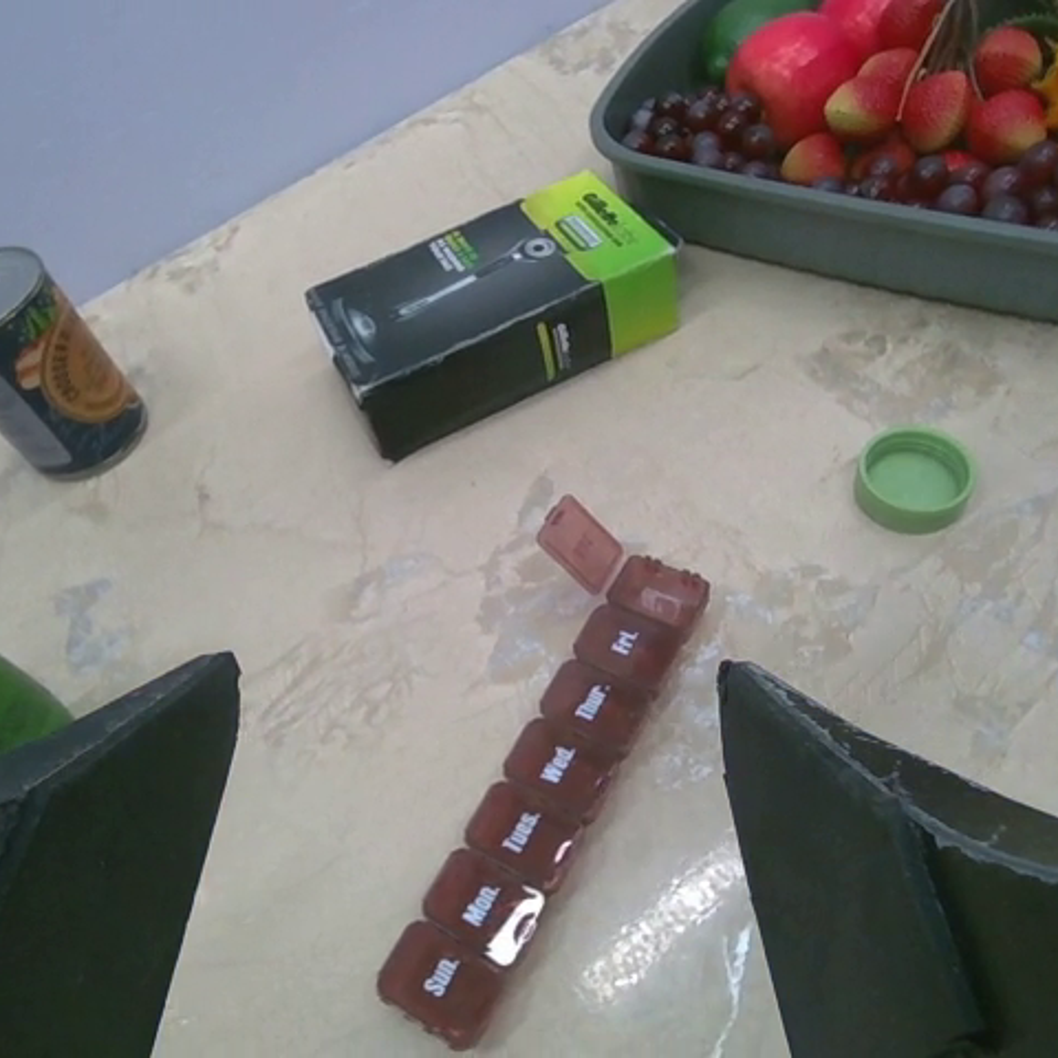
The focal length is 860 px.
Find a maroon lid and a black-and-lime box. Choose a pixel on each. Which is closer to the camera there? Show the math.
Maroon lid: at (433, 975), depth ≈ 28.9 cm
Black-and-lime box: at (452, 329), depth ≈ 43.8 cm
Comparison: 28.9 < 43.8
Answer: maroon lid
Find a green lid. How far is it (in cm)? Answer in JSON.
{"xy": [913, 468], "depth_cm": 40.0}
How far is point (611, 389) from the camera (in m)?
0.468
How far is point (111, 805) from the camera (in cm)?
10.1
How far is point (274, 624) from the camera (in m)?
0.414
